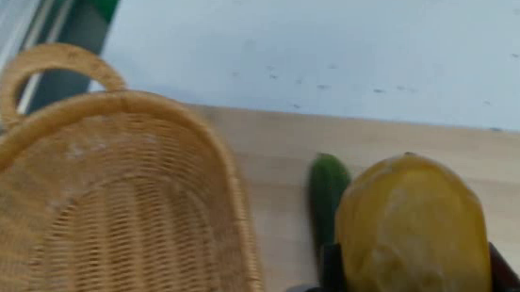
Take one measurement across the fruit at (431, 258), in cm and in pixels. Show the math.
Actual span ~ 3.9 cm
Edge pixels: (343, 266), (489, 253)
Apparent span = sqrt((489 - 343)**2 + (266 - 253)**2) = 147 px
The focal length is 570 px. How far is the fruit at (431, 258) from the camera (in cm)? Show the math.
Distance from the camera = focal length * actual span / apparent span = 570 * 3.9 / 147 = 15.1 cm
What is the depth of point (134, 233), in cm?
49.0
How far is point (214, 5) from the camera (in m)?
0.599
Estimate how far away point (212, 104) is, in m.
0.546
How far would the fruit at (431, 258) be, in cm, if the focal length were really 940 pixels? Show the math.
Distance from the camera = focal length * actual span / apparent span = 940 * 3.9 / 147 = 24.9 cm
